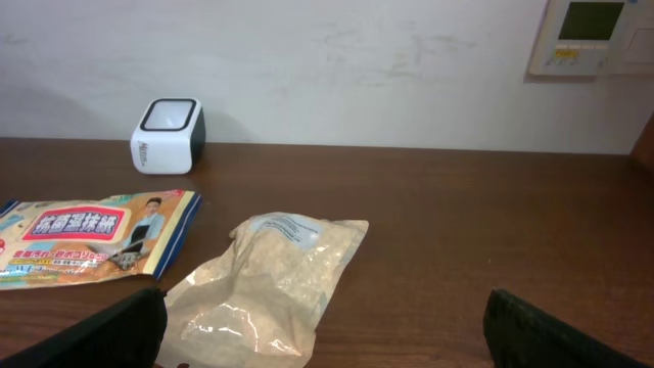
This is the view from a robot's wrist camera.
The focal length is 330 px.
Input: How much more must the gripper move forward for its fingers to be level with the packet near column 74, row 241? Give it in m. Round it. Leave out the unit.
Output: 0.20
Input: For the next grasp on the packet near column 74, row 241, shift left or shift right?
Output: left
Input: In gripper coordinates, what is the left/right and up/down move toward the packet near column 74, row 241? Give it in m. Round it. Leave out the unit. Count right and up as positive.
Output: (-0.25, -0.12)
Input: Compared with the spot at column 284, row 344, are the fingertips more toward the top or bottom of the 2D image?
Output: top
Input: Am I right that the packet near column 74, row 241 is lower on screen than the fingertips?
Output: no
